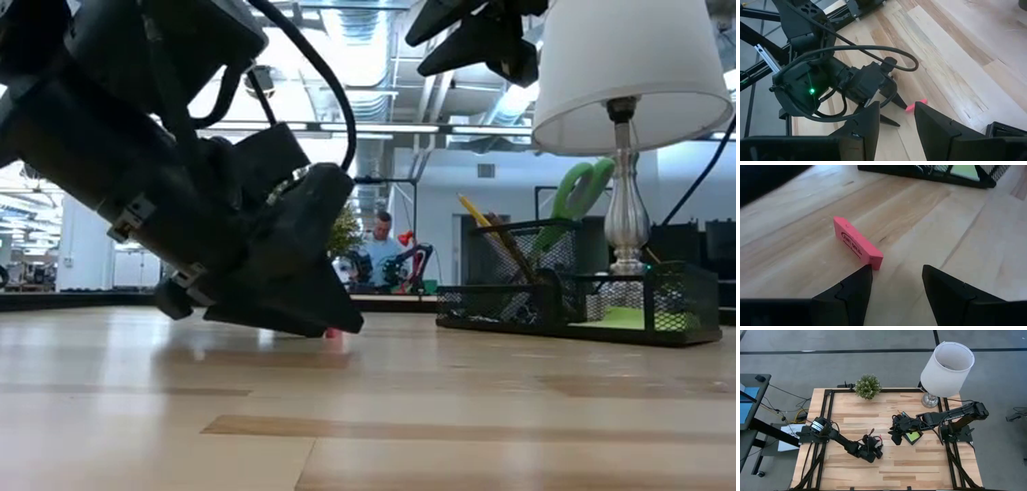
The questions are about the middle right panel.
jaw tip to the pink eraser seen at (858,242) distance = 1.5 inches
